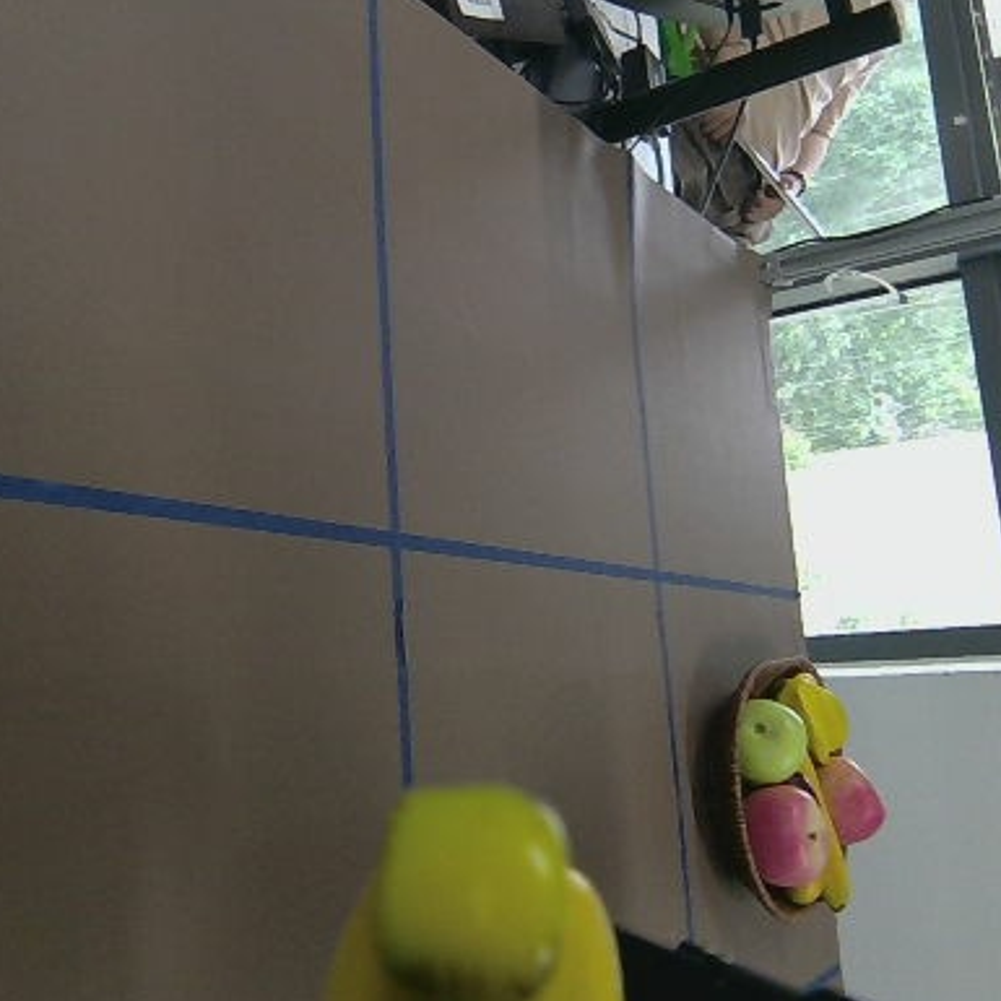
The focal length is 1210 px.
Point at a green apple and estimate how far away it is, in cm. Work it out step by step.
Location: (768, 729)
Edges: (772, 703), (772, 781)
Size in pixels = 781 - 703 = 78 px
Physical size ~ 6.5 cm
Distance = focal length * physical size / size in pixels = 1210 * 6.5 / 78 = 100.8 cm
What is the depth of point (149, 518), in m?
0.56
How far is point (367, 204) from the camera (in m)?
0.73
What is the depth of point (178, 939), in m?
0.54
